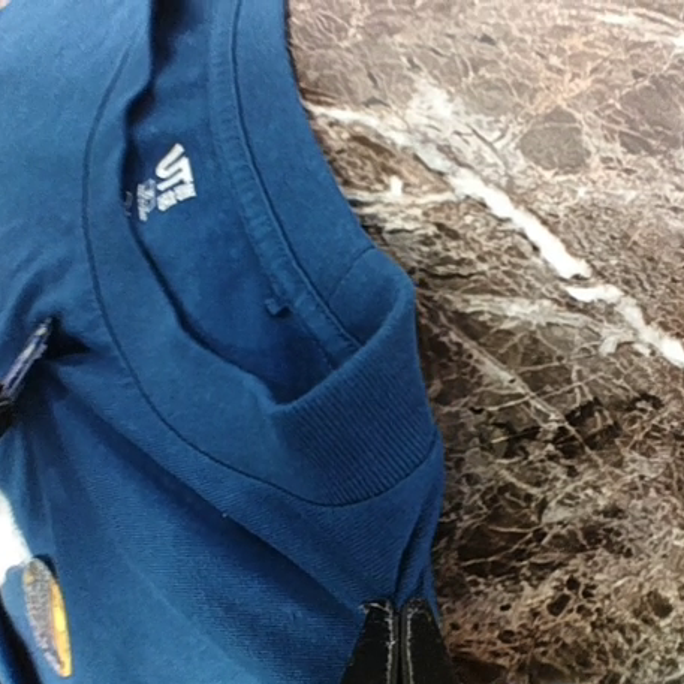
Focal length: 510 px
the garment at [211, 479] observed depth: 11.5 cm
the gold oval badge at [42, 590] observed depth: 13.1 cm
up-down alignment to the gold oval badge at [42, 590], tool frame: Down: 3.9 cm
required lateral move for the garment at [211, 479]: Left
